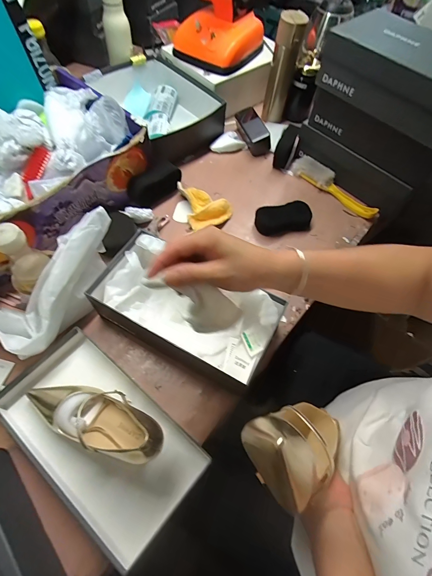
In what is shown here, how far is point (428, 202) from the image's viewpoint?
0.943 meters

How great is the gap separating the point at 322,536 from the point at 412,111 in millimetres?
648

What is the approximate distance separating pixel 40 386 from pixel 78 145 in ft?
1.451

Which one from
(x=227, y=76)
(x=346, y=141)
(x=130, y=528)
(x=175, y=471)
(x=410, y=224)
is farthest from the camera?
(x=410, y=224)

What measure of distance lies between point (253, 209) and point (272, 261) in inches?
16.66

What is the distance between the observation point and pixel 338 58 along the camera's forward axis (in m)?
0.560

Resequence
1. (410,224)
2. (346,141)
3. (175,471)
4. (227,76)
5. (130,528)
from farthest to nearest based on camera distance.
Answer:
1. (410,224)
2. (227,76)
3. (346,141)
4. (175,471)
5. (130,528)

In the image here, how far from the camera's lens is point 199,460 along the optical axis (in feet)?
1.480

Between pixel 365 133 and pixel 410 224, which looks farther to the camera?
pixel 410 224

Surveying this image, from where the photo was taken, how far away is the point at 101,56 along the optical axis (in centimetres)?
91.7

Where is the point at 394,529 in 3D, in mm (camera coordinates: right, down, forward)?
(140, 190, 236)

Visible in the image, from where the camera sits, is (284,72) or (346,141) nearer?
(346,141)

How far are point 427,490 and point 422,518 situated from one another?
0.020 metres

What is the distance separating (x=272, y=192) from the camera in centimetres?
74.6

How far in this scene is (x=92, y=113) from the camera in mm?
581

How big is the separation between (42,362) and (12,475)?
15.8cm

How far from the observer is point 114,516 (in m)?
0.407

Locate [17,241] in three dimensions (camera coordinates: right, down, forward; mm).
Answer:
(-279, -65, 422)

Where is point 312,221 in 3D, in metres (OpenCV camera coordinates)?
(0.218, -0.151, 0.677)

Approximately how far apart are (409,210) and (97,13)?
3.564ft

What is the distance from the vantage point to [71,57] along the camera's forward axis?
3.182 feet

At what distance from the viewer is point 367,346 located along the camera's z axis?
0.998 metres

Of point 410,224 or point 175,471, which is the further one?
point 410,224
